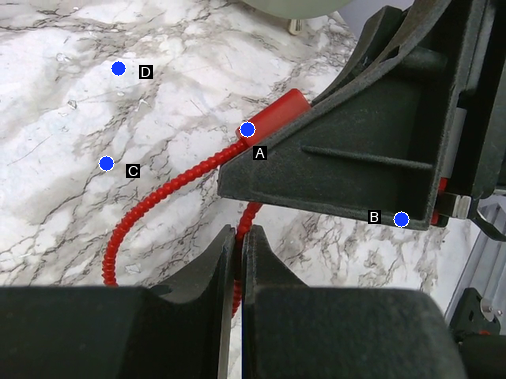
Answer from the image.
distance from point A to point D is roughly 0.221 metres
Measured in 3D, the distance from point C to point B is 0.225 metres.
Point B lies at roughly 0.115 metres from the camera.
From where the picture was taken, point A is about 0.127 metres away.
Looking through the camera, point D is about 0.286 metres away.
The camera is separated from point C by 0.251 metres.
